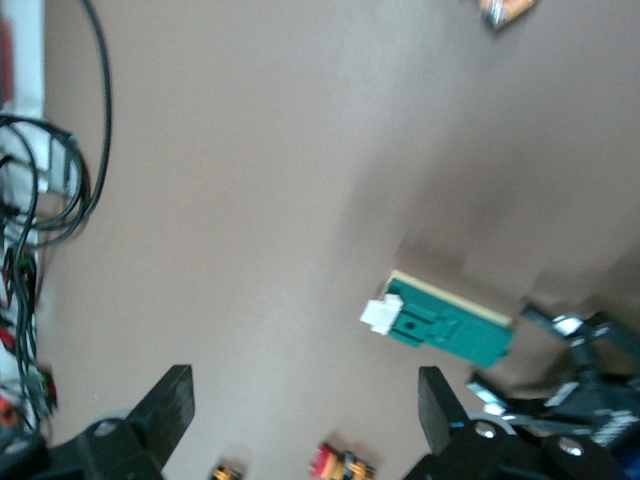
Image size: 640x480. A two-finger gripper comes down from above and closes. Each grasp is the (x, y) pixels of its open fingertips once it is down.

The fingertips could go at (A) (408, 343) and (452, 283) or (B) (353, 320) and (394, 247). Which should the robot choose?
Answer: A

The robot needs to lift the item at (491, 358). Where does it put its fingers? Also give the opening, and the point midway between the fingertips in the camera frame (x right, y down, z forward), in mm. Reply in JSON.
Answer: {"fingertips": [[411, 350], [459, 280]], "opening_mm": 88, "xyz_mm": [103, 70, 358]}

